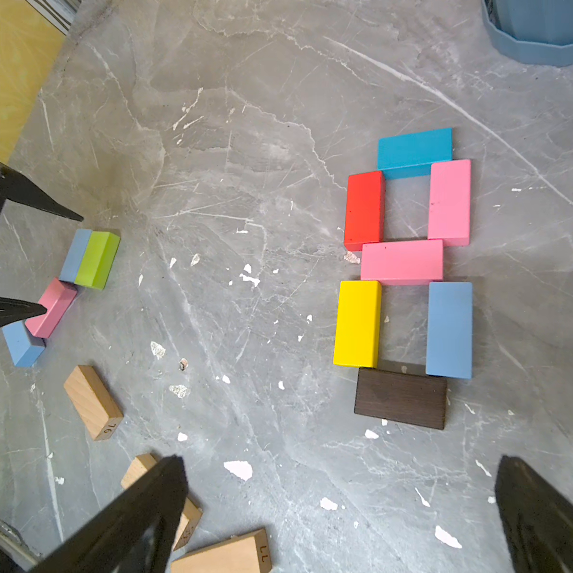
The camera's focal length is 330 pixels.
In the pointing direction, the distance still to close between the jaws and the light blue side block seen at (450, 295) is 13 cm.
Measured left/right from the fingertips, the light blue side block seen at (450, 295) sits 8 cm to the right.
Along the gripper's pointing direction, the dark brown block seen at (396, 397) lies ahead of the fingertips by 10 cm.
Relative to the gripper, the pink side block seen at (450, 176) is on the right.
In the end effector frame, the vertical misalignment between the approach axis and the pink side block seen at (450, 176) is 5 cm up.
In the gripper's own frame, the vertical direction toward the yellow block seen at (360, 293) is down.
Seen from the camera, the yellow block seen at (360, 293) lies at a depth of 24 cm.
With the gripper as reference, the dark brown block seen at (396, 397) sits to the right.
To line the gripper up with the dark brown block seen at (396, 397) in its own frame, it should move 4 cm to the right and 7 cm down.
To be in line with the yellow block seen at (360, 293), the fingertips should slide 2 cm to the right.
